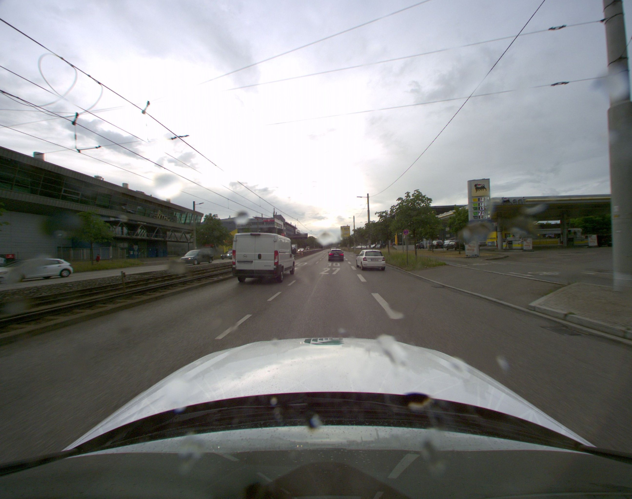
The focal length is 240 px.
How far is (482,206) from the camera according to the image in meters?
21.4

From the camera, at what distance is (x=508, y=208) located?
29.5 m

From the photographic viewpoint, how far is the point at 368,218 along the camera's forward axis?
4372cm

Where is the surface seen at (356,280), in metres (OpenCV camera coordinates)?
(1.76, 1.57, 11.50)

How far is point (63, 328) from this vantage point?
460 cm

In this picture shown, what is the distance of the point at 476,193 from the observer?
21495mm

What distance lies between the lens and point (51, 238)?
41.0 meters

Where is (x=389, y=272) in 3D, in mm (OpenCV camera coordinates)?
(4502, 1581, 15415)

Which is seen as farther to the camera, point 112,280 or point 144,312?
point 112,280

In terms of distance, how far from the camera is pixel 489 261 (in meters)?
17.4

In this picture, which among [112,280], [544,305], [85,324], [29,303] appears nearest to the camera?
[85,324]

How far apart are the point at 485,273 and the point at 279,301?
1070 centimetres

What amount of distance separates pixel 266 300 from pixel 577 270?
1413 centimetres

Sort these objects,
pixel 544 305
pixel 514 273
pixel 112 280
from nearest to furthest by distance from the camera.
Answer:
pixel 544 305 → pixel 514 273 → pixel 112 280

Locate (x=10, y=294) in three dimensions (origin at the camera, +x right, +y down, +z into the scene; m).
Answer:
(-11.66, 1.74, 8.89)

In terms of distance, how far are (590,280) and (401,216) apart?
11287 mm

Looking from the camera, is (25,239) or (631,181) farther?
(25,239)

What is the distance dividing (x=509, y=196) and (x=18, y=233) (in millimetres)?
68132

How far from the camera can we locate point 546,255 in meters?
19.5

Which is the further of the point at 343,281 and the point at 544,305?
the point at 343,281

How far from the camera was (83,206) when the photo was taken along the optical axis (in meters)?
42.5

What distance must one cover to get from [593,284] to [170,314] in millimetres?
11984

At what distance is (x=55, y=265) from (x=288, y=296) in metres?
20.5
